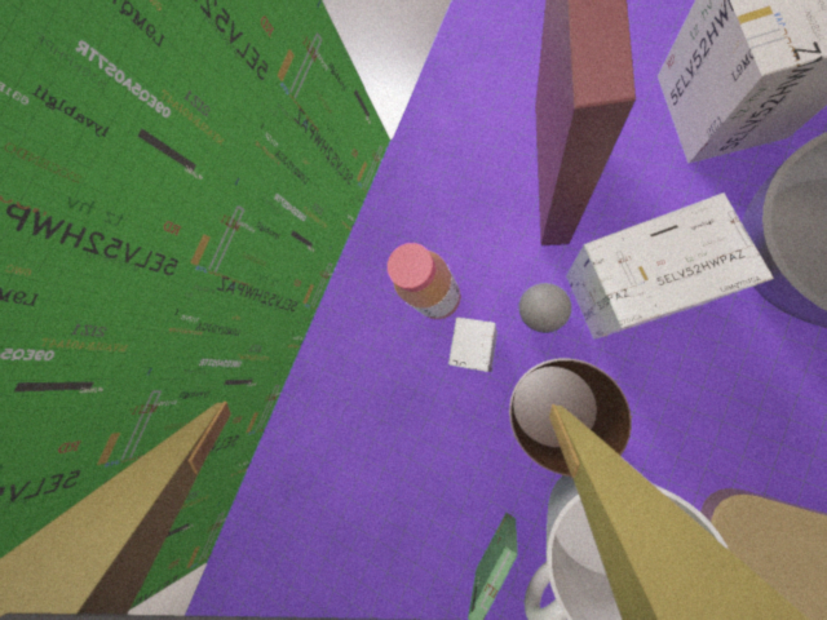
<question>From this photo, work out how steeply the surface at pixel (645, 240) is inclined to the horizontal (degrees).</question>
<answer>About 0 deg</answer>
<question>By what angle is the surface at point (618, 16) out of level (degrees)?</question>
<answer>About 0 deg</answer>
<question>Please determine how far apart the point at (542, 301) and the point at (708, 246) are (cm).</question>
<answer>About 10.3 centimeters</answer>
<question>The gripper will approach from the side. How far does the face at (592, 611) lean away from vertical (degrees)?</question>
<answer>About 6 deg</answer>
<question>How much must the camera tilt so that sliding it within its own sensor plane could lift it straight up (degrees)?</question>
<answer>About 73 deg</answer>
